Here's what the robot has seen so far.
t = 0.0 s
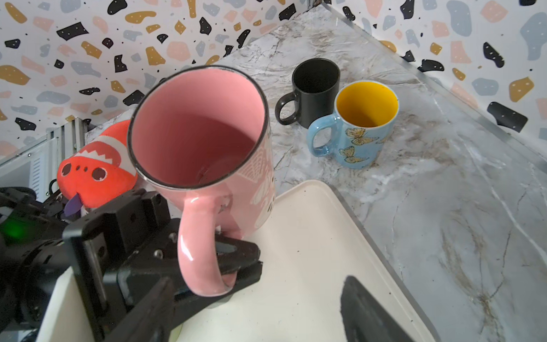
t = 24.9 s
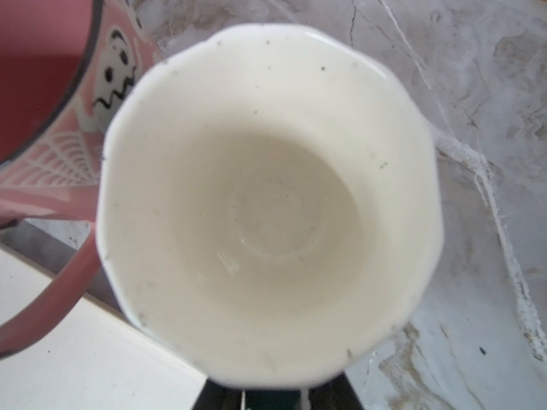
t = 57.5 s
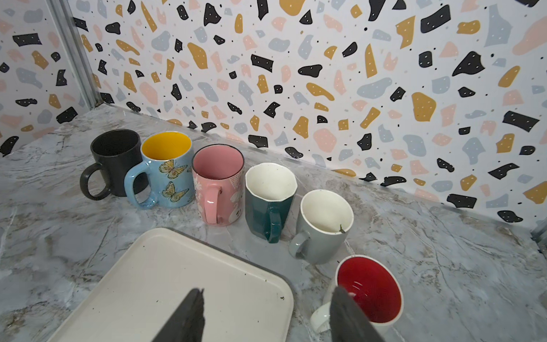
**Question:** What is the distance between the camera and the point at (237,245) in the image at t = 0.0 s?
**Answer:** About 16.6cm.

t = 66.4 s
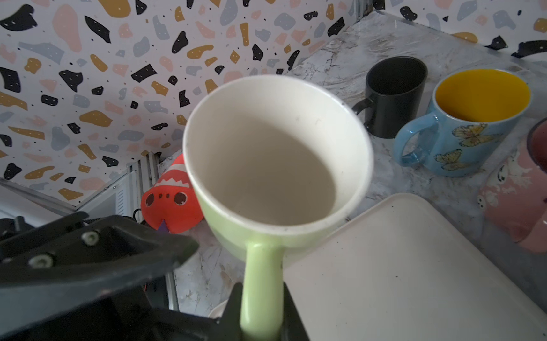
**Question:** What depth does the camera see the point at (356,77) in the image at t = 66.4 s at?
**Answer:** About 49.9cm.

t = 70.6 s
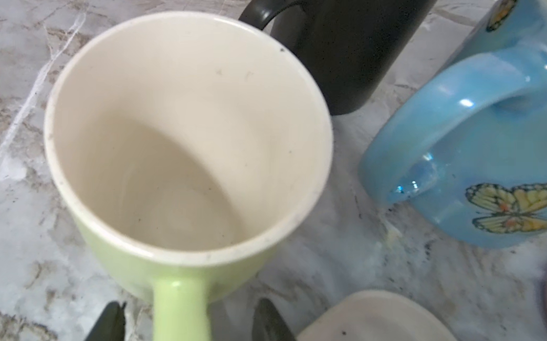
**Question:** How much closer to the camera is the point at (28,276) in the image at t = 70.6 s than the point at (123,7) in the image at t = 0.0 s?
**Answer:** 32.5cm.

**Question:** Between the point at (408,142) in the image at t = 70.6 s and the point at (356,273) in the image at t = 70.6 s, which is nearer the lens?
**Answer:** The point at (408,142) in the image at t = 70.6 s.

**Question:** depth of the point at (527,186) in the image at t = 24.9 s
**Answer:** About 17.8cm.

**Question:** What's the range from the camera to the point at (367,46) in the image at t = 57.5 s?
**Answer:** About 45.7cm.

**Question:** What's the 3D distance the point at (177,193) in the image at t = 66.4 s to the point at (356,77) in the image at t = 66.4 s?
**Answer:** About 44.7cm.

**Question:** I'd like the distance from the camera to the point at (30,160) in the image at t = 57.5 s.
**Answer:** About 51.5cm.

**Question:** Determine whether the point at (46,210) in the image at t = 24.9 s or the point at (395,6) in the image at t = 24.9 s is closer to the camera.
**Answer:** The point at (46,210) in the image at t = 24.9 s.

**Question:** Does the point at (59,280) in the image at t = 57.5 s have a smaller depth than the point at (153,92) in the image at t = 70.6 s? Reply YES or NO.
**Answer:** NO.

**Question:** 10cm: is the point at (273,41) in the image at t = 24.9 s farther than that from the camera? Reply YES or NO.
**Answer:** NO.

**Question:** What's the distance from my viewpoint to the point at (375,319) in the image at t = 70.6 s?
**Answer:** About 19.3cm.

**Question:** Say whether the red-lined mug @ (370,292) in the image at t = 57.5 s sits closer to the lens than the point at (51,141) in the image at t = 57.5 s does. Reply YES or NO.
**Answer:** YES.

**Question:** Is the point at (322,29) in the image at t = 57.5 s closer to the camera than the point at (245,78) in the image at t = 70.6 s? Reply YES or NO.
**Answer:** NO.

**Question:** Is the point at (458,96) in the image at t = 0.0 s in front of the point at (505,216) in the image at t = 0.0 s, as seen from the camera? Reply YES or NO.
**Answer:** NO.

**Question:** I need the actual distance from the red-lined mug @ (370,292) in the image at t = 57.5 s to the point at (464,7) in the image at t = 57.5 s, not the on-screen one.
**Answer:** About 44.3cm.

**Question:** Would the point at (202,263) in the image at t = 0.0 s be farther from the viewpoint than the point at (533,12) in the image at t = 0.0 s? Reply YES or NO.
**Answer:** NO.

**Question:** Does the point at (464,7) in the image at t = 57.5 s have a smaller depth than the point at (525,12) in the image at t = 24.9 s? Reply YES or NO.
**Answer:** NO.

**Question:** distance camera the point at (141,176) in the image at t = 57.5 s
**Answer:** About 47.5cm.

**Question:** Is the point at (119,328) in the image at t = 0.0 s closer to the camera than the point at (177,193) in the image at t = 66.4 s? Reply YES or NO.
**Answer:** YES.

